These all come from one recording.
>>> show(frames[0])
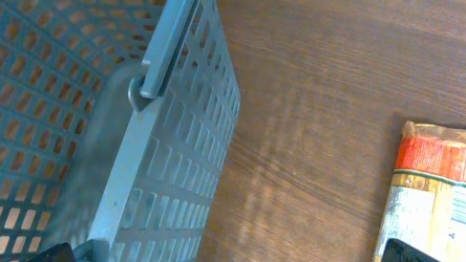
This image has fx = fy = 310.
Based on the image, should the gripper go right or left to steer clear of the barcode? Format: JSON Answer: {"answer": "left"}
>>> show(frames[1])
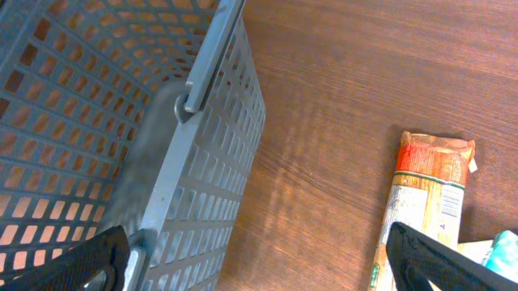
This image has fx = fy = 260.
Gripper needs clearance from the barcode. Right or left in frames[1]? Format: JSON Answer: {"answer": "left"}
